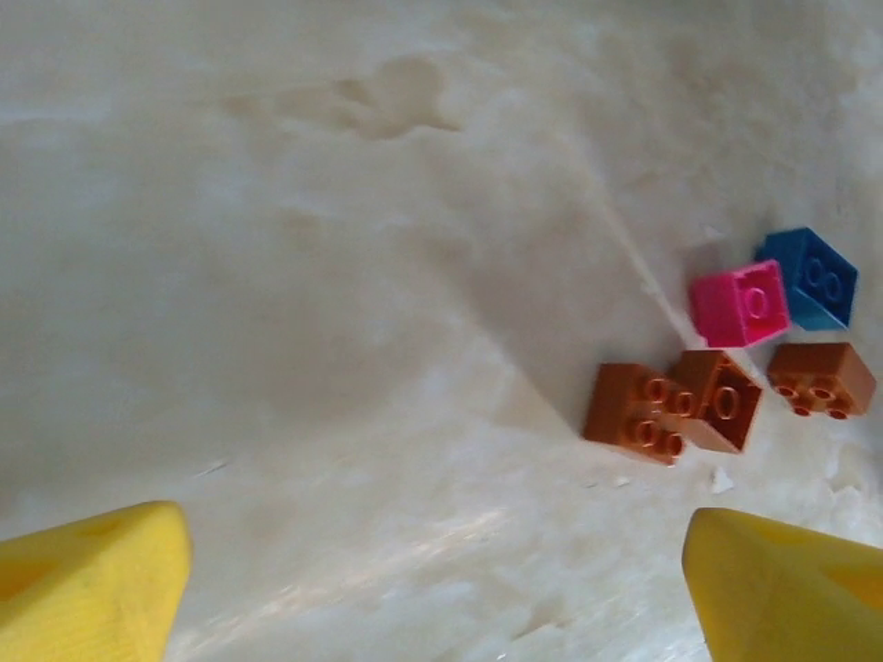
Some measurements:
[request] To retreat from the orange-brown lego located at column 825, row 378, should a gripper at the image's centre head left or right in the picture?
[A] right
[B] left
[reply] B
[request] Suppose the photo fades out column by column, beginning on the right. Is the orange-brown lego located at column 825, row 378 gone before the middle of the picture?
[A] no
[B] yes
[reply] B
